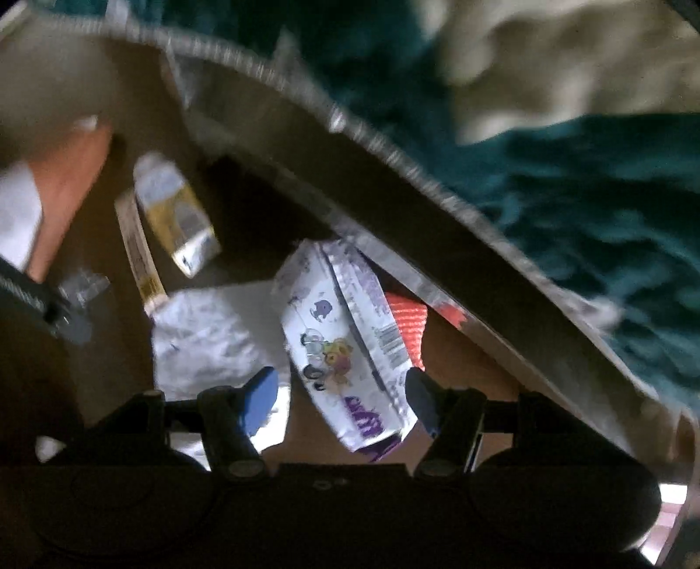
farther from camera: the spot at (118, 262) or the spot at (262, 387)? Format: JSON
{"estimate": "spot at (118, 262)"}

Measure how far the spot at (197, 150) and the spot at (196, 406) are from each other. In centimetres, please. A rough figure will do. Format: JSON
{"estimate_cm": 33}

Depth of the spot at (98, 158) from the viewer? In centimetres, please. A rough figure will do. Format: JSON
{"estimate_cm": 29}

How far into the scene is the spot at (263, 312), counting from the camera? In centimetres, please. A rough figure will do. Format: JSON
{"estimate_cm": 28}

